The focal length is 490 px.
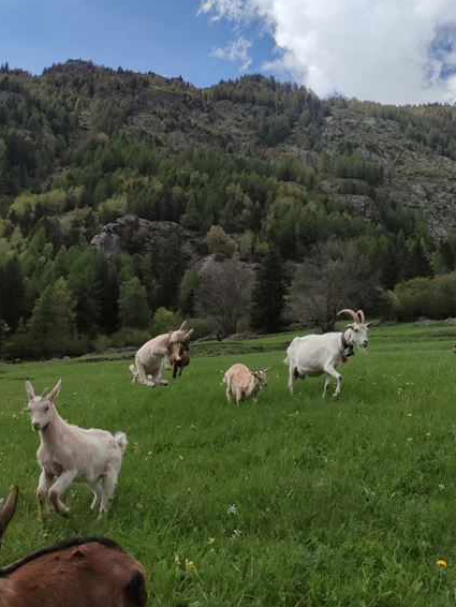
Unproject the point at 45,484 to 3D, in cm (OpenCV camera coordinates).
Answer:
(-255, 253, 726)

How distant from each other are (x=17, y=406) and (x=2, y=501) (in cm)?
1791

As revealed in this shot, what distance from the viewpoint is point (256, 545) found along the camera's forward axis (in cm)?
614

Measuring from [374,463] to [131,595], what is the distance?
6.02m

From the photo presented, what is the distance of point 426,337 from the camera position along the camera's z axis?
182 ft

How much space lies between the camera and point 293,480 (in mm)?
7881

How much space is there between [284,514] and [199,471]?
2303 mm

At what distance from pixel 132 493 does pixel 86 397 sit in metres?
11.8

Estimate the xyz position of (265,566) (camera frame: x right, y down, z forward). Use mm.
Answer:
(430, 2886, 5593)

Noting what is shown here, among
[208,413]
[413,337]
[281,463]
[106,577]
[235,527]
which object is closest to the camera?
[106,577]

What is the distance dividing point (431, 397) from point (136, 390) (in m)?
10.1

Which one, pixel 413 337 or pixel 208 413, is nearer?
pixel 208 413

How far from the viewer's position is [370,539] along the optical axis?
628cm

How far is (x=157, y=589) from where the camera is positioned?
526 cm

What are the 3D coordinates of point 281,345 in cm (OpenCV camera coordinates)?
(648, 502, 5799)

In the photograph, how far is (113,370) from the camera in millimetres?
38476

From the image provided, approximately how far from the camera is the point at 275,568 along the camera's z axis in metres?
5.55

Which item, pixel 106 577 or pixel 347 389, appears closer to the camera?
pixel 106 577

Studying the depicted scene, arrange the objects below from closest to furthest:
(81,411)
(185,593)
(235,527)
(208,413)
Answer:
1. (185,593)
2. (235,527)
3. (208,413)
4. (81,411)

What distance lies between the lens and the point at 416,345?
4526cm

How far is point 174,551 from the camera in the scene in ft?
20.0

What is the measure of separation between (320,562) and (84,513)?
360cm

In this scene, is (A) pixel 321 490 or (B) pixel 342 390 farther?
(B) pixel 342 390
